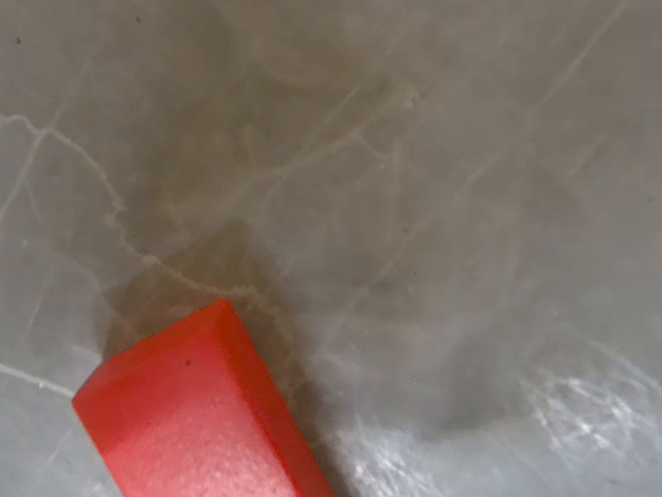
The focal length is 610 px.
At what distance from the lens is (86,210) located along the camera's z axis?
11.1cm

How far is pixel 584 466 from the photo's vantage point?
123mm

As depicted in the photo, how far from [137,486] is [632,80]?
0.103m

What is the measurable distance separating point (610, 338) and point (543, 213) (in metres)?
0.024

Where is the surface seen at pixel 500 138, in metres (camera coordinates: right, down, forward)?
(0.027, -0.018, 0.109)

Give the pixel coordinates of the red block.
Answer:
[221, 474]

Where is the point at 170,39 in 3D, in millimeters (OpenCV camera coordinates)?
(-29, -35, 104)

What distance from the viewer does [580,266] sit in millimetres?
114

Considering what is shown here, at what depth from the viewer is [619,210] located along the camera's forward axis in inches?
4.39

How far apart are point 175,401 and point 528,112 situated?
0.241ft

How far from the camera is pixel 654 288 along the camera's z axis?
0.377 feet

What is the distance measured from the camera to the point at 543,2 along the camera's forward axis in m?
0.103

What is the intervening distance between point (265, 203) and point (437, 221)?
3.0cm

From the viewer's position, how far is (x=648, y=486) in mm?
124

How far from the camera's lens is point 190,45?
0.341 feet
